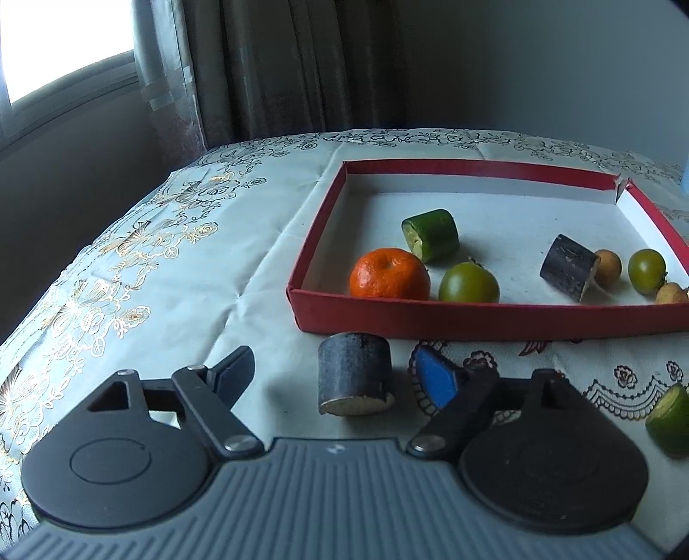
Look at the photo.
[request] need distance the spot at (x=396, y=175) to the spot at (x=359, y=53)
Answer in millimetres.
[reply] Around 882 mm, point to point.
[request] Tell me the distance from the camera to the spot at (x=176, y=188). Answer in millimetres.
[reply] 432 mm from the camera.
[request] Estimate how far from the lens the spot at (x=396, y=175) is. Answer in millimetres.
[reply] Somewhere near 295 mm.
